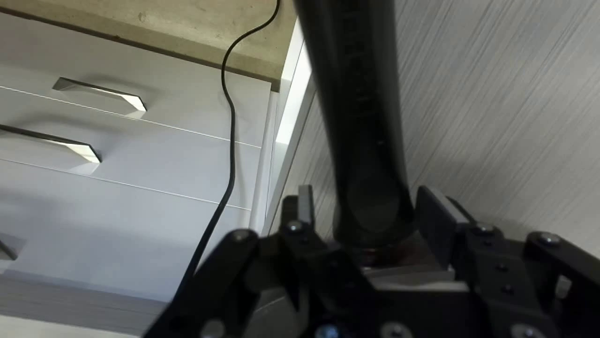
The handle at pixel [358, 103] — depth? No need to be exact.
Answer: The depth is 137 millimetres.
Work out how far the surface at [149, 66] is from the camera's viewpoint. No need to be exact.
Answer: I'd estimate 870 millimetres.
depth of the surface at [260, 308]
No need to be exact.
Answer: It's roughly 117 millimetres from the lens.
What's the depth of the surface at [118, 138] in this frame? No need to be exact.
Answer: Depth: 589 millimetres.
Who is nearer to the camera, the surface at [506, 162] or the surface at [180, 188]?
Answer: The surface at [506, 162] is nearer.
the surface at [456, 65] or the surface at [29, 106] nearer to camera
Answer: the surface at [456, 65]
What is the true 3D distance from the surface at [180, 188] to the handle at pixel [358, 103]? No need to be exact.
Answer: That's roughly 444 millimetres.
Estimate, in the real 3D scene, the distance from the surface at [118, 138] to the surface at [506, 162]. No need to be exact.
Answer: Around 578 millimetres, point to point.
